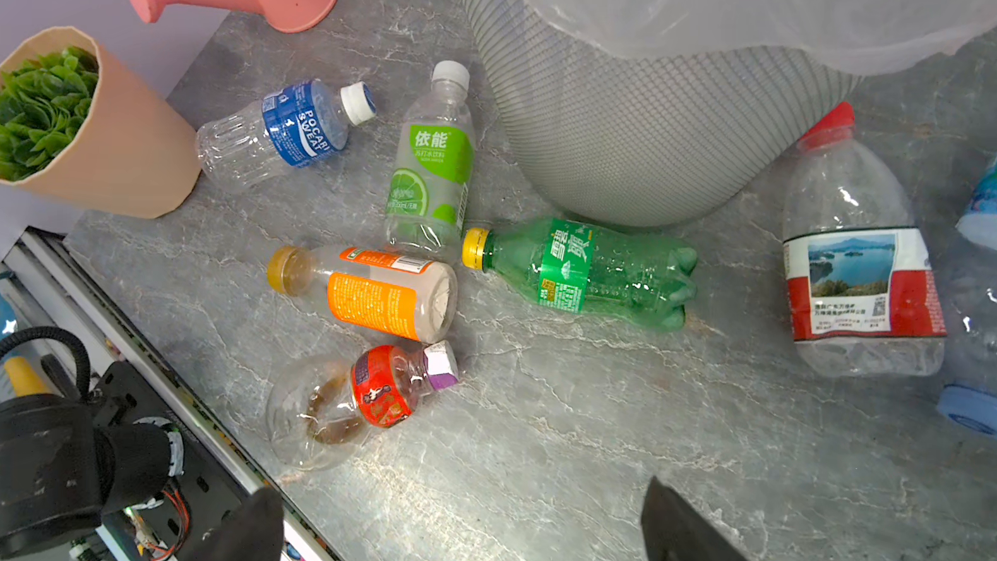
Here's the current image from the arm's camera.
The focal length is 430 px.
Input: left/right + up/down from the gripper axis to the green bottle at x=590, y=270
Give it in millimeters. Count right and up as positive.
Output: [86, -38]
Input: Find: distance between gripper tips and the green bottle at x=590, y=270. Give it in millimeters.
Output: 214
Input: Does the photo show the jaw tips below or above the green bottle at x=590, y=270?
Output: below
